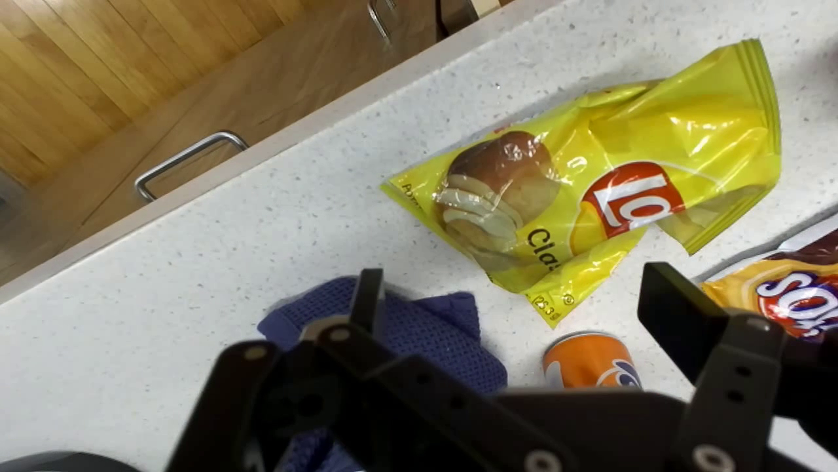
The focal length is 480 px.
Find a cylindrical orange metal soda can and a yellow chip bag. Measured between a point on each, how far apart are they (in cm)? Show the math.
Cylindrical orange metal soda can: pixel (586, 361), depth: about 29.3 cm
Yellow chip bag: pixel (656, 151), depth: about 18.4 cm
Gap across the image: about 11.1 cm
Depth gap = 29.3 - 18.4 = 10.9 cm
Total distance = sqrt(gap across the image^2 + depth gap^2) = sqrt(11.1^2 + 10.9^2) = 15.6 cm
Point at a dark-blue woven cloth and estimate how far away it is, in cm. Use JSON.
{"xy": [432, 325], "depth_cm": 27.8}
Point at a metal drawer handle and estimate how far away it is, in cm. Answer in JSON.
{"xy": [219, 136], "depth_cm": 35.8}
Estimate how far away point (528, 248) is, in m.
0.207
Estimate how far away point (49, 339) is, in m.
0.324
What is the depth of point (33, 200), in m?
0.903
